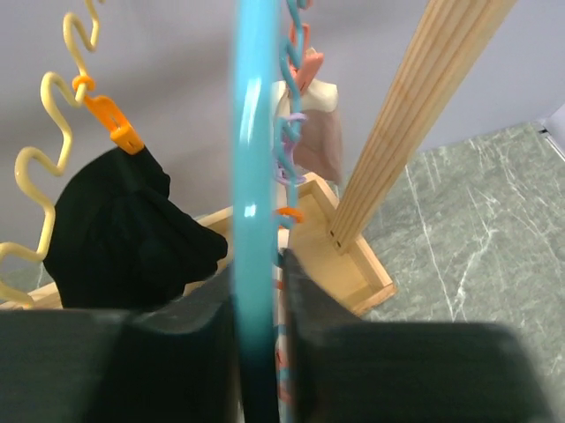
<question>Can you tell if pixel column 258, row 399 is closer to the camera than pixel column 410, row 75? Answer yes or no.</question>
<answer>yes</answer>
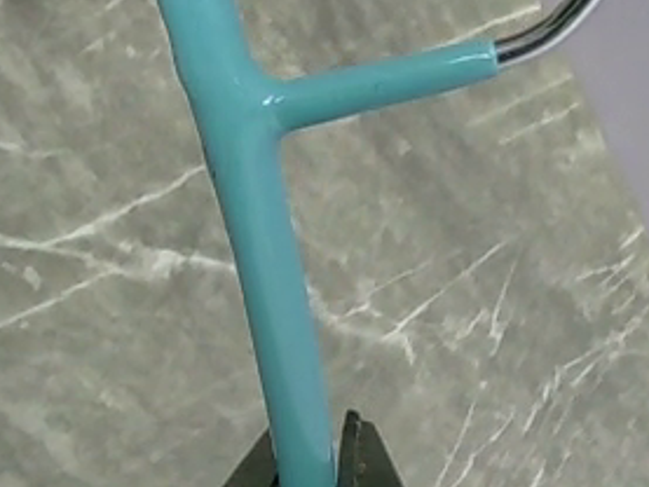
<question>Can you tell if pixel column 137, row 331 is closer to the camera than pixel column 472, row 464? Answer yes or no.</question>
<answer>yes</answer>
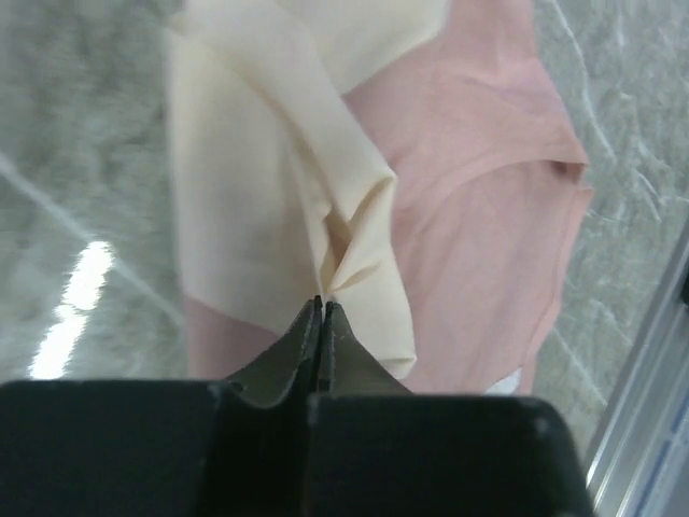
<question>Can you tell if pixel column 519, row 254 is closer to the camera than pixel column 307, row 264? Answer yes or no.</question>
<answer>no</answer>
